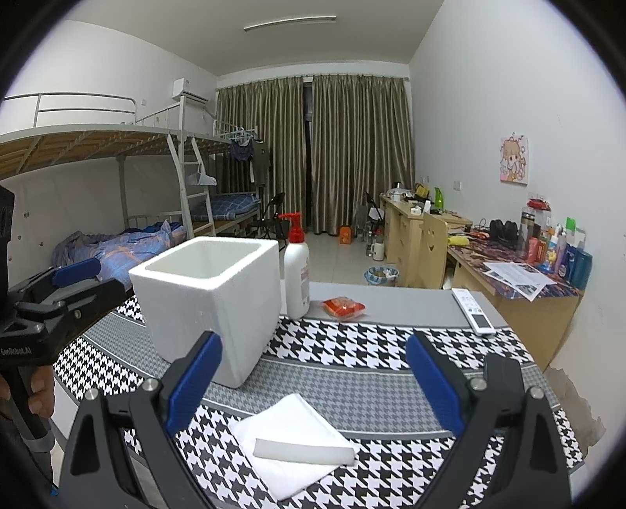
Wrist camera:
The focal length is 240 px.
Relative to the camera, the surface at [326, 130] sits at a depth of 3.35m.
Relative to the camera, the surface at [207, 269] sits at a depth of 0.42m.
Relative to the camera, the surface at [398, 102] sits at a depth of 2.99m.
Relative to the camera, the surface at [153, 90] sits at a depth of 1.94m.
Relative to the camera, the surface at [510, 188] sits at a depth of 1.06m.
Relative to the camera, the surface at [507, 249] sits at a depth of 0.91m.
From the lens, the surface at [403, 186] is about 3.33m away.
